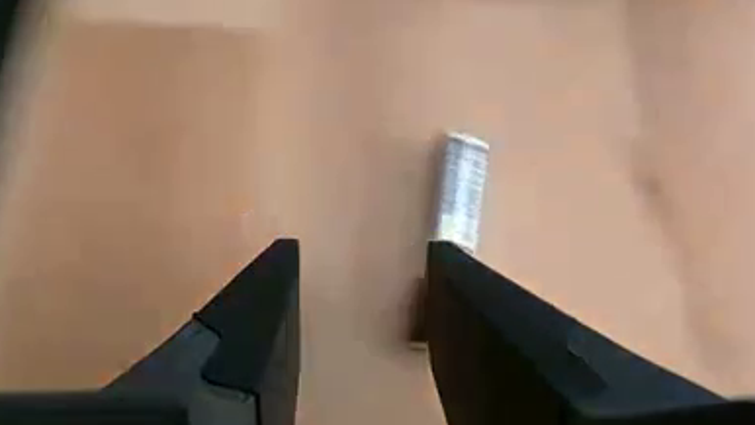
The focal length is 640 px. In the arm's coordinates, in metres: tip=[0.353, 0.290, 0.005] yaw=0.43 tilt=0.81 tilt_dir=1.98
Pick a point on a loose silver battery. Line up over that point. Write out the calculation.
Loose silver battery: pixel (460, 190)
Going straight down, the gripper lands at: (370, 288)
Gap right in the image: about 0.019 m
Gap up in the image: about 0.021 m
Image right, in the arm's axes = (cos(yaw), sin(yaw)) = (cos(0.43), sin(0.43)) = (0.909, 0.417)
Image up, in the arm's axes = (-sin(yaw), cos(yaw)) = (-0.417, 0.909)
Move = gap right * image right + gap up * image up = 0.019 * (0.909, 0.417) + 0.021 * (-0.417, 0.909) = (0.009, 0.027) m
Goal = tip + move = (0.353, 0.290) + (0.009, 0.027) = (0.362, 0.317) m
Distance to move = sqrt(0.009^2 + 0.027^2) = 0.028 m
Lined up before the move (within 0.02 m)? 0.028 >= 0.02, so no
